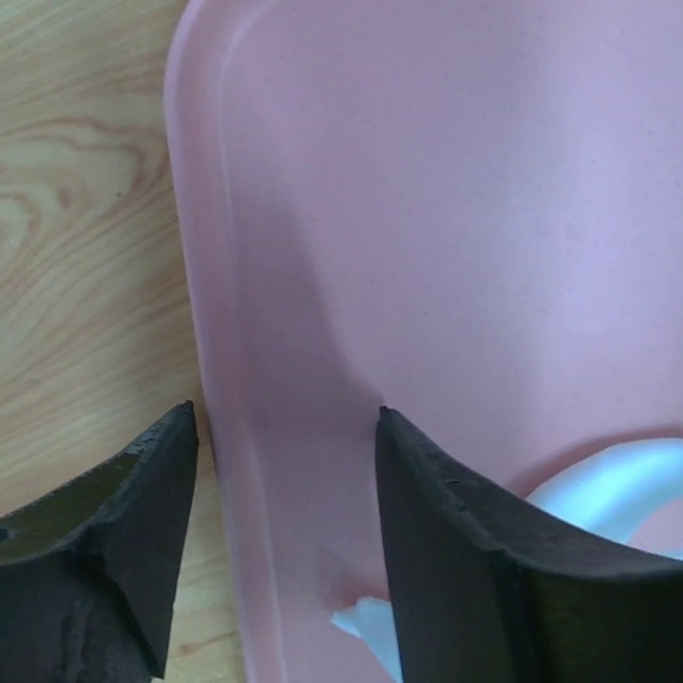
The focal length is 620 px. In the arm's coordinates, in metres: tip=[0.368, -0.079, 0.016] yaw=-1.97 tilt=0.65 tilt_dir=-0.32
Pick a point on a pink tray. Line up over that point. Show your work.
Pink tray: pixel (534, 199)
Spot straight below the gripper: (286, 414)
Gap right in the picture: about 0.055 m
Gap up in the picture: about 0.052 m
Picture right, in the arm's axes = (cos(yaw), sin(yaw)) = (cos(-1.97), sin(-1.97)) = (-0.389, -0.921)
Picture up, in the arm's axes = (-sin(yaw), cos(yaw)) = (0.921, -0.389)
Move = gap right * picture right + gap up * picture up = 0.055 * (-0.389, -0.921) + 0.052 * (0.921, -0.389) = (0.026, -0.071) m
Target = tip + move = (0.368, -0.079) + (0.026, -0.071) = (0.394, -0.150) m
Distance to move = sqrt(0.026^2 + (-0.071)^2) = 0.076 m
Lined up before moving (within 0.02 m)? 0.076 >= 0.02, so no
